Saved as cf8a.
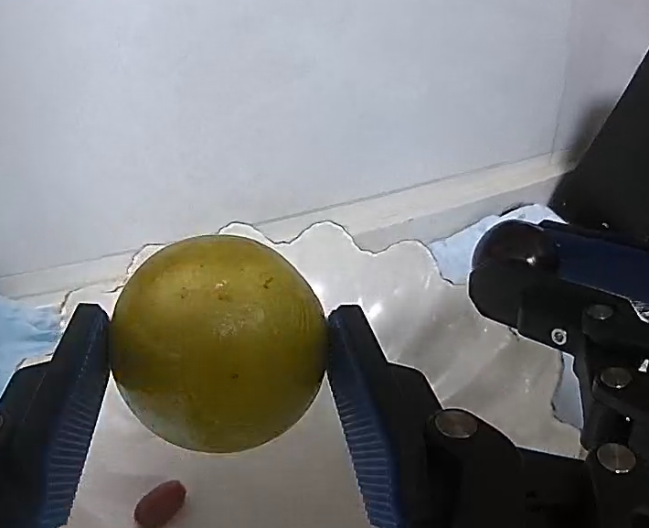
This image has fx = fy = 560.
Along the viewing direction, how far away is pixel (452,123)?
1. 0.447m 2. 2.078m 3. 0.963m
1
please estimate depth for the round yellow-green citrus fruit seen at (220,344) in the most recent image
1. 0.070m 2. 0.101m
2
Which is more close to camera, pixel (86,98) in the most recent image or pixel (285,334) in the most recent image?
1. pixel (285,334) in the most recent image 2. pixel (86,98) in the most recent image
1
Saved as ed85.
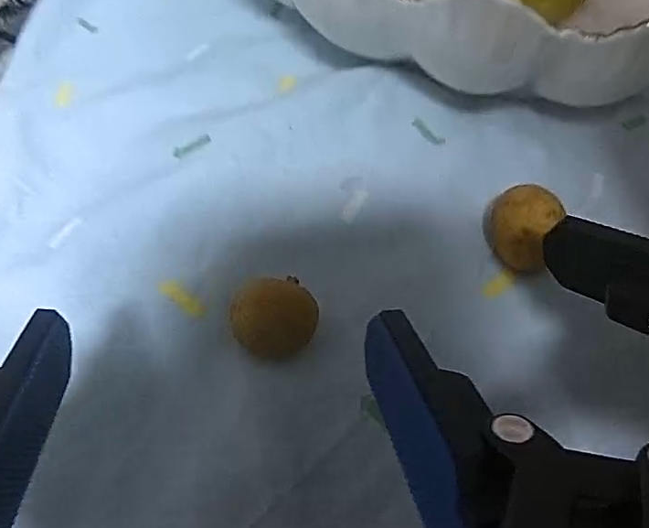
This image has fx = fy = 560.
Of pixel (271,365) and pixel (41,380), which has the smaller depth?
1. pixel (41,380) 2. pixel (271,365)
1
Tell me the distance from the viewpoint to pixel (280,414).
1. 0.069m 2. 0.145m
2
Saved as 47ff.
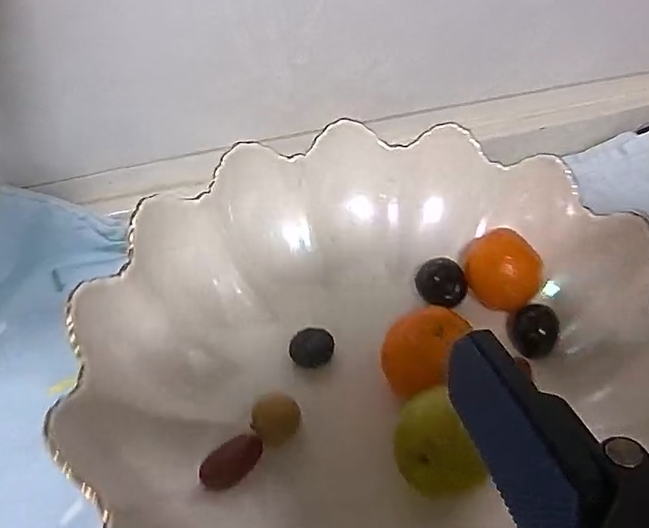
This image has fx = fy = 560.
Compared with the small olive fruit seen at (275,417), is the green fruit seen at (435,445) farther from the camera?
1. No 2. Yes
1
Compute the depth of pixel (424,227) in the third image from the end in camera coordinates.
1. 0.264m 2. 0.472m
2
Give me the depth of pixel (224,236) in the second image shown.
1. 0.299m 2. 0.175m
2
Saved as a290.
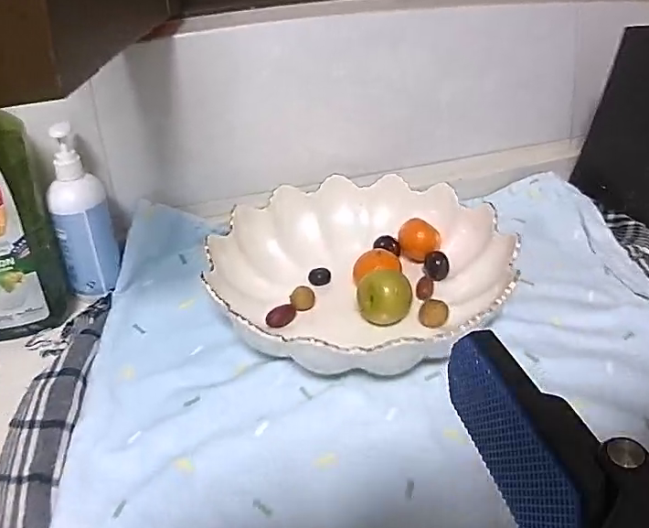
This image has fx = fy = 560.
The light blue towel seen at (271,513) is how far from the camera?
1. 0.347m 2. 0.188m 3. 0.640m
1
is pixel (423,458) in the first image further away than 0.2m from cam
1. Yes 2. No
2
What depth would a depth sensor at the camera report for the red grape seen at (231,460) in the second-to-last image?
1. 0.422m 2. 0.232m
2
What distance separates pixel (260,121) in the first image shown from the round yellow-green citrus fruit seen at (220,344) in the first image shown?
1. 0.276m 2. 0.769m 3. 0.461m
1
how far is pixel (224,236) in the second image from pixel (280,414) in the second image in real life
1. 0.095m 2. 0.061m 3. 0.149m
2
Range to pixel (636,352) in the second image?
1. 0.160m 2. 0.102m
1
